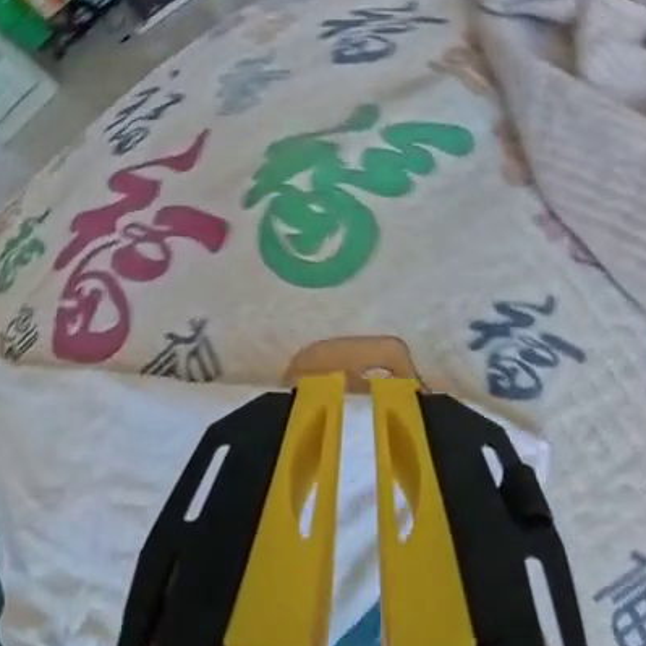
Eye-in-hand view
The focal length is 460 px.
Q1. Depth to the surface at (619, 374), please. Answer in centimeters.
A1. Approximately 18.9 centimeters.

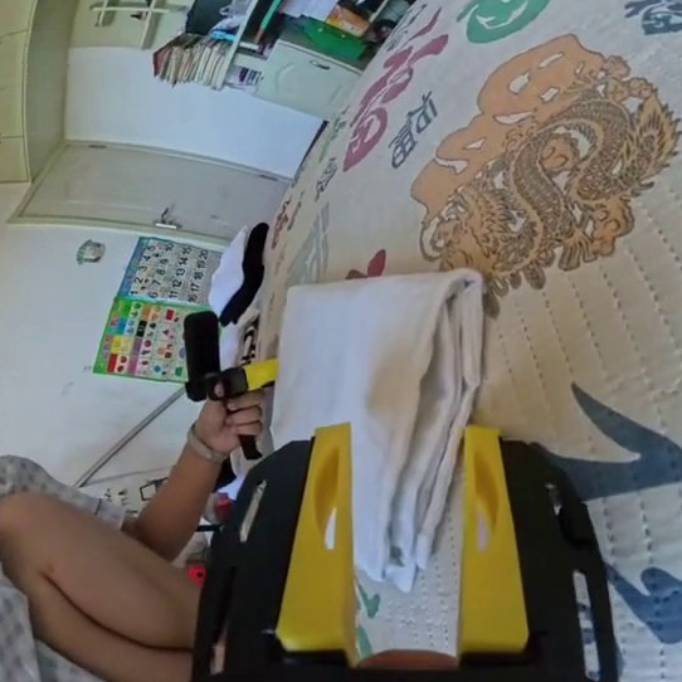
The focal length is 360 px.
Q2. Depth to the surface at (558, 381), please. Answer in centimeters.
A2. Approximately 10.3 centimeters.

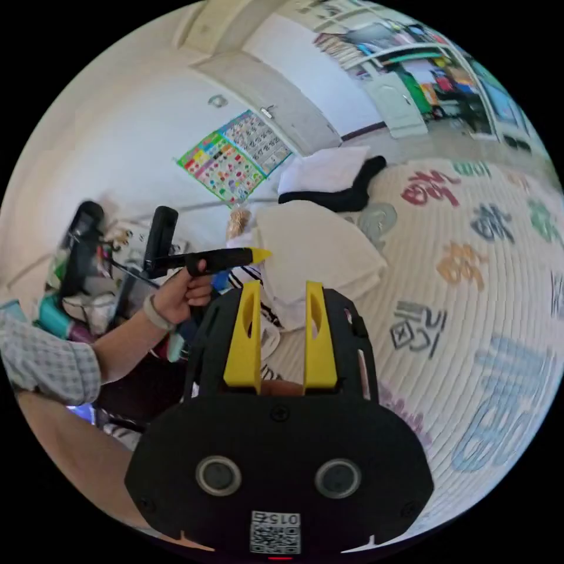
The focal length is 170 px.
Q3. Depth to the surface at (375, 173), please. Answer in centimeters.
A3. Approximately 24.4 centimeters.

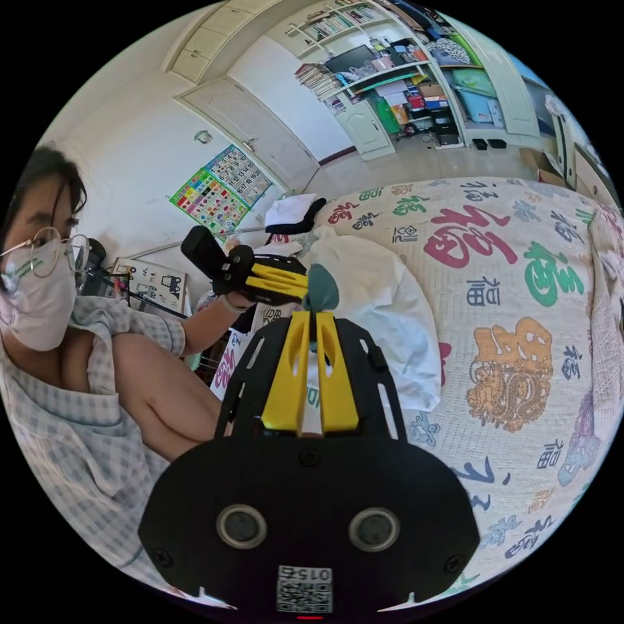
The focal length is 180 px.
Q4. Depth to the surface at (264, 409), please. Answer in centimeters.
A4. Approximately 6.2 centimeters.

